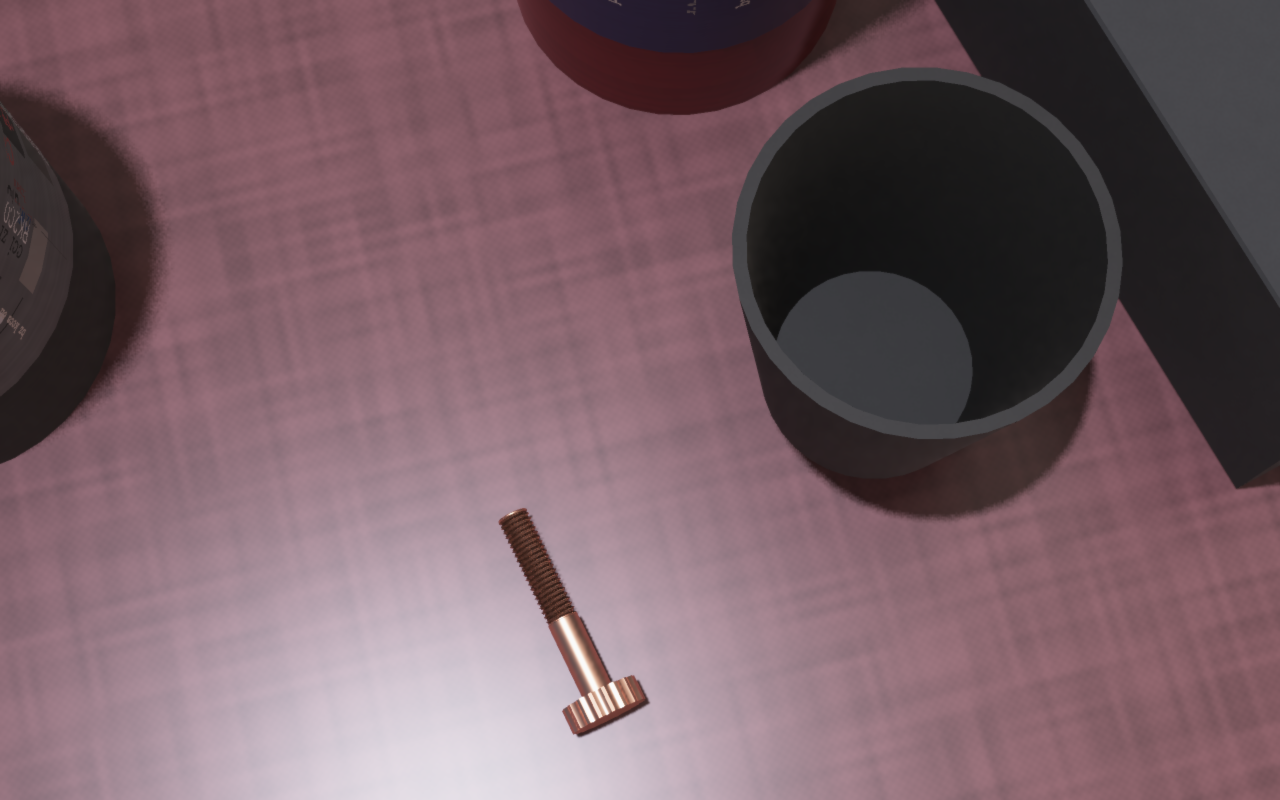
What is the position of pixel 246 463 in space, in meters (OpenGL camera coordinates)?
(-0.098, -0.016, -0.497)

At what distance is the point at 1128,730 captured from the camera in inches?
18.97

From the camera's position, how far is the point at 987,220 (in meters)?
0.459

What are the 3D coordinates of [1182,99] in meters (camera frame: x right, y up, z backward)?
(0.119, 0.066, -0.434)

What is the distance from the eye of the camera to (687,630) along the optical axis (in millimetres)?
487

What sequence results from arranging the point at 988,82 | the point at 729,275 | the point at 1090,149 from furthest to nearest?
the point at 729,275 > the point at 1090,149 > the point at 988,82

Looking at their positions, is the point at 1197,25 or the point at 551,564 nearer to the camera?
the point at 1197,25

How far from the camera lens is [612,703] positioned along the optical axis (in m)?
0.464

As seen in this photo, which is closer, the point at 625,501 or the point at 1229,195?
the point at 1229,195

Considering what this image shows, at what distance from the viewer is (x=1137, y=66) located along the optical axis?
0.436 meters

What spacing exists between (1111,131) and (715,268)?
4.18 inches

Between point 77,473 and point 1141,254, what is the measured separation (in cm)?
26.7

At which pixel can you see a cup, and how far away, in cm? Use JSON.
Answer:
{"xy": [920, 267], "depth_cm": 49.7}

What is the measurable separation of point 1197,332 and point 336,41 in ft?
0.763

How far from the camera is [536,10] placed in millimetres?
501

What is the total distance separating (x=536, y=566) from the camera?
0.478 metres

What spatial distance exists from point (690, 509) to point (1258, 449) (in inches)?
5.39

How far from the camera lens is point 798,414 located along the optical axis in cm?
43.6
